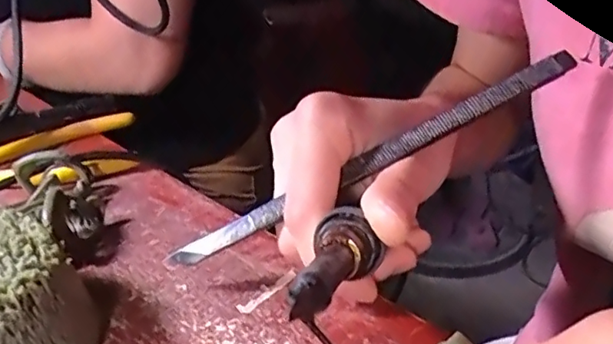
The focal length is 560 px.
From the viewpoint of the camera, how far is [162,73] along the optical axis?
20.21 inches

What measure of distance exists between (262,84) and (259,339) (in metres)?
1.484

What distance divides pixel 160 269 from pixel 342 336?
0.089 m

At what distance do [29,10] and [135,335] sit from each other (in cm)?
30.3

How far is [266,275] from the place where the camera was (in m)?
0.230

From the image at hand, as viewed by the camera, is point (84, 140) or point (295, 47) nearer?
point (84, 140)

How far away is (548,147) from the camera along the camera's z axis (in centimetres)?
24.6

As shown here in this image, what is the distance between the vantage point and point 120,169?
329 mm

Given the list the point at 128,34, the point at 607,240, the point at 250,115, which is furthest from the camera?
the point at 250,115

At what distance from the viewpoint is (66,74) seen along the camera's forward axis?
49.9 centimetres

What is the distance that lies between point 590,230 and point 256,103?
1.458 meters

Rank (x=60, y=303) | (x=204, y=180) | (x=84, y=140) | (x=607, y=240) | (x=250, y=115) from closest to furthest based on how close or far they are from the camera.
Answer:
(x=60, y=303) → (x=607, y=240) → (x=84, y=140) → (x=204, y=180) → (x=250, y=115)

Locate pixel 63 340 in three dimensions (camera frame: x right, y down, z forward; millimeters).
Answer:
(-79, 55, 182)

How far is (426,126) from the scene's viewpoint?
206 millimetres

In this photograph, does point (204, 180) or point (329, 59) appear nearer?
point (204, 180)

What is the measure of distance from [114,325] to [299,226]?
8.3cm

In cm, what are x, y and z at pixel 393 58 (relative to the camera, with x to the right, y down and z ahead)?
(29.4, -38.2, 189.3)

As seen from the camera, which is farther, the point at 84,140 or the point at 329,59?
the point at 329,59

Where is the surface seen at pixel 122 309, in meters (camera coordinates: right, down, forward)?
(-0.072, 0.054, 0.219)

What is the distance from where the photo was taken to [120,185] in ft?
1.043

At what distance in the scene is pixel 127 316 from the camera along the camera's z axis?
21.5 cm

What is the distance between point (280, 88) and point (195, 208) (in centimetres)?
143.7

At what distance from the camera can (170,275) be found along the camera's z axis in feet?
0.778
